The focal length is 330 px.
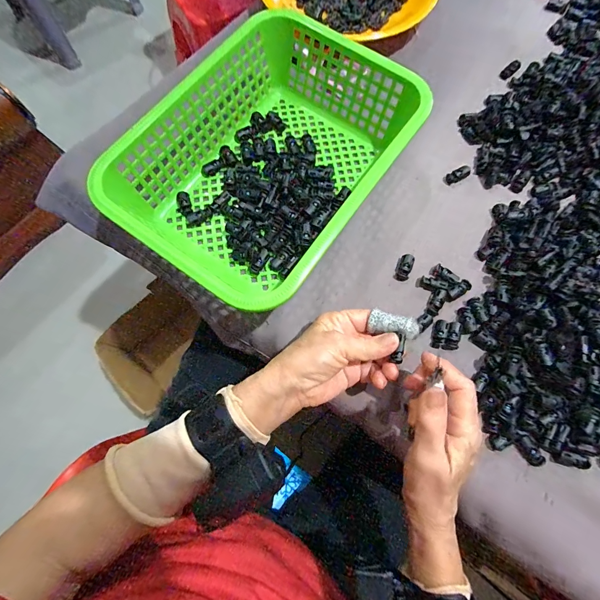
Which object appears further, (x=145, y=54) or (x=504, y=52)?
(x=145, y=54)

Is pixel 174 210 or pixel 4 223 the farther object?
pixel 4 223

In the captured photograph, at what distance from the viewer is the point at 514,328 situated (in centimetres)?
31.8

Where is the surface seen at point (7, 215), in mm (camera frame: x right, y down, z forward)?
(-704, -203, 807)

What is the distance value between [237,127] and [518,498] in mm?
489

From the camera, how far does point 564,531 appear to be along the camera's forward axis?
295 millimetres

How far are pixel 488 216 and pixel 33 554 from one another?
50.0cm

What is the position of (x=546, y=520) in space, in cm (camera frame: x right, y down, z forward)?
(22.5, 20.1, 29.6)

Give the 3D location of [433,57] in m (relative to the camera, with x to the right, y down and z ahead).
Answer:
(0.182, -0.330, 0.449)

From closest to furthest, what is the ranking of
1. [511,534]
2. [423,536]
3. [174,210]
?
[423,536]
[511,534]
[174,210]

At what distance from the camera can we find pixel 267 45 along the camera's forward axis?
37.4 centimetres

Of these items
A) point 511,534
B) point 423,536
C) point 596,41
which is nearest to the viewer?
point 423,536

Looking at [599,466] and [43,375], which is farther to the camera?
[43,375]

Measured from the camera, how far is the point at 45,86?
1097 millimetres

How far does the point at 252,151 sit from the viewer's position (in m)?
0.393

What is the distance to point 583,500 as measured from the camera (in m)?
0.298

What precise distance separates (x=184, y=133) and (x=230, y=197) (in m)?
0.079

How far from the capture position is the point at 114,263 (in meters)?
0.858

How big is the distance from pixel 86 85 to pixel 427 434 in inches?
57.54

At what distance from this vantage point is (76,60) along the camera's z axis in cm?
110.5

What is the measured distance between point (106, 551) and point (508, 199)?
1.649 ft

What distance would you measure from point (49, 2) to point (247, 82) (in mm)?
1197

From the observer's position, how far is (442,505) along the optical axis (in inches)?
9.72
